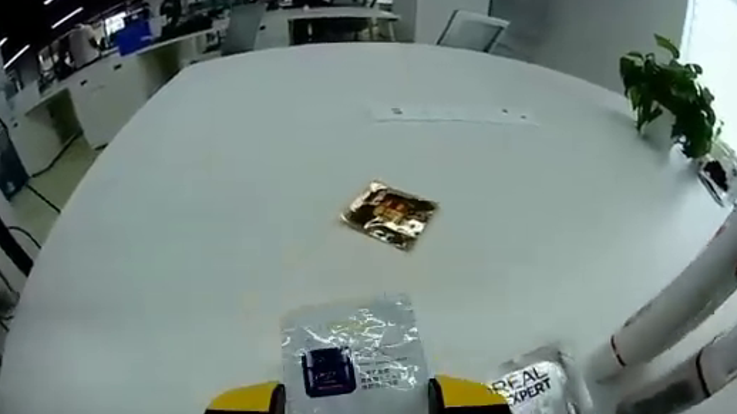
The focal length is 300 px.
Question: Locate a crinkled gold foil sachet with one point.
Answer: (387, 214)

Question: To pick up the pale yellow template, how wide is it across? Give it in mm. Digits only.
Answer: not found

